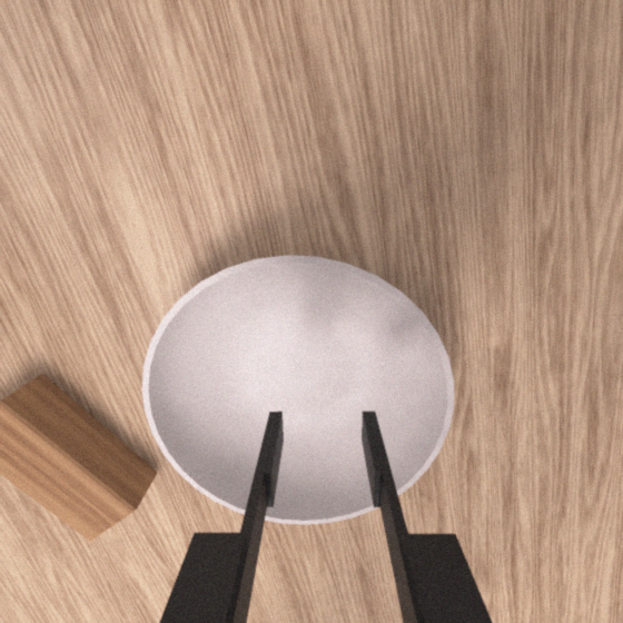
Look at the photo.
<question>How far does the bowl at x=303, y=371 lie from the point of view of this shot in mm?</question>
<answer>about 207 mm</answer>
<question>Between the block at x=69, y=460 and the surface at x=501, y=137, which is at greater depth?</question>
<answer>the block at x=69, y=460</answer>
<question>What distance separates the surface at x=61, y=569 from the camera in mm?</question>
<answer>about 276 mm</answer>
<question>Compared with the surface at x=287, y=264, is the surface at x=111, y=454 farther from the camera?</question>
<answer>yep</answer>
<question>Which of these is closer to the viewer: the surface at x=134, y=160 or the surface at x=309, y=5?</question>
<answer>the surface at x=309, y=5</answer>
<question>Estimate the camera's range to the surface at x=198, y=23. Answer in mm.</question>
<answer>about 156 mm</answer>
